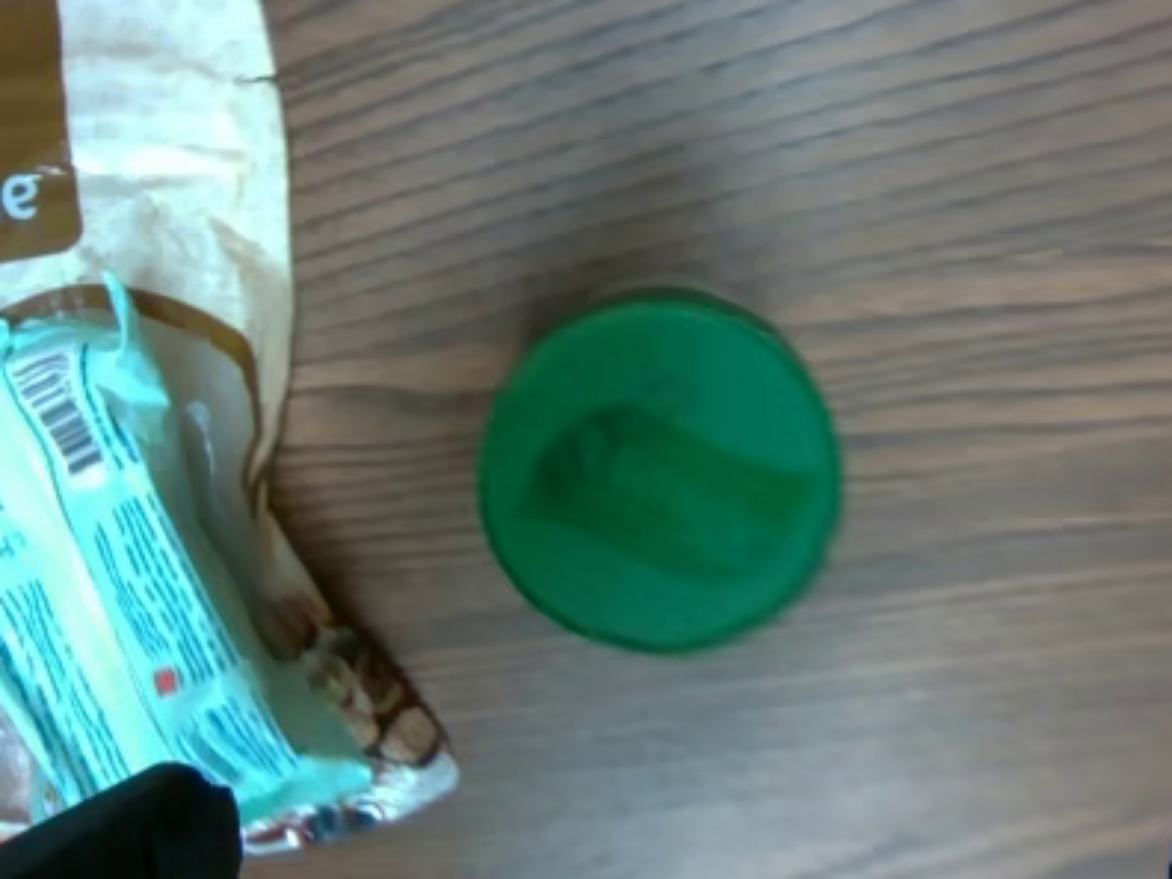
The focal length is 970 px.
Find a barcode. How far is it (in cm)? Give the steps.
Location: (42, 377)
Edges: (41, 360), (74, 473)
Size in the image = √((74 − 41)² + (473 − 360)²) = 118 px
Real size ≈ 2.4 cm
Distance from the camera = focal length × real size / size in the image = 970 × 2.4 / 118 = 19.7 cm
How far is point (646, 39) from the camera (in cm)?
22.7
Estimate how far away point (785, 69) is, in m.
0.229
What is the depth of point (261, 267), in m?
0.232
